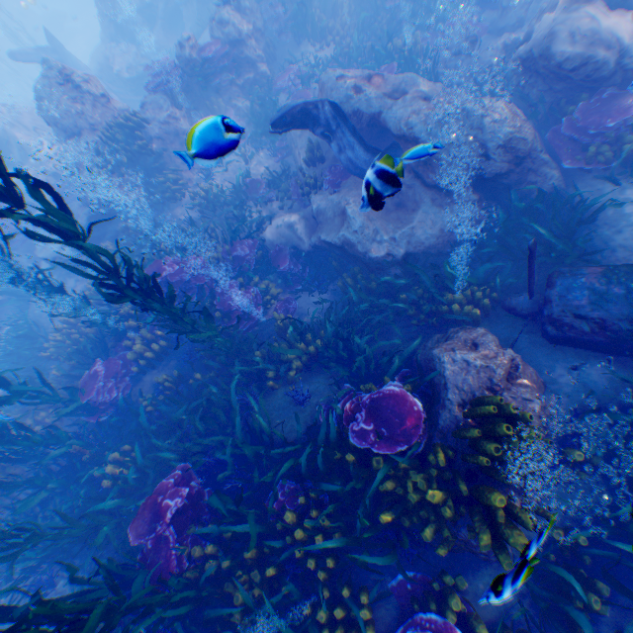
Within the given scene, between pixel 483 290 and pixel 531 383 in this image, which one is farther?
pixel 483 290

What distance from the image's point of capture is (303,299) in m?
9.05

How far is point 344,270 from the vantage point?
9.33m

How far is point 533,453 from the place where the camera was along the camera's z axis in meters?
3.78

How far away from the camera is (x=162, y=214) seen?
440 inches

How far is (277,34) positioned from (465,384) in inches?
578

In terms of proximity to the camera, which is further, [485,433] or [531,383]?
[531,383]

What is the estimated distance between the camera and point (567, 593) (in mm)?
3883

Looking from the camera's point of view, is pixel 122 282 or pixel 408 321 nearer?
pixel 122 282

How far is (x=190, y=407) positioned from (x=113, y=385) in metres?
2.55

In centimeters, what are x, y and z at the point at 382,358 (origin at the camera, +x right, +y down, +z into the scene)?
(131, 84, 630)

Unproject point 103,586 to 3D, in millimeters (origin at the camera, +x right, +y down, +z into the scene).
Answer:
(-2931, 3706, 4352)

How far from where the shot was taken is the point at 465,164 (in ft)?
21.8

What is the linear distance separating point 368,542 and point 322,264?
6.74m

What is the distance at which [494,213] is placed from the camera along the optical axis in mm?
6988

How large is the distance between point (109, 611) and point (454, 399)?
492 centimetres

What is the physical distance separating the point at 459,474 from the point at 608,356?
3419mm

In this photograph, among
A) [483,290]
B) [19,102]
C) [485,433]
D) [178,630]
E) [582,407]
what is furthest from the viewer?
[19,102]

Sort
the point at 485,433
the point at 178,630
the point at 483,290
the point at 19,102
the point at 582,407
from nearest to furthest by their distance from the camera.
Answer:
the point at 485,433 → the point at 178,630 → the point at 582,407 → the point at 483,290 → the point at 19,102

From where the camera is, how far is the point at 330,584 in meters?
4.54

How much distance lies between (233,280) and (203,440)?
165 inches

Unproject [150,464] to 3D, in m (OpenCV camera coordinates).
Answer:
(-3.44, 3.07, 6.57)

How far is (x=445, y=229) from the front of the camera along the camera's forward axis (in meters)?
7.46
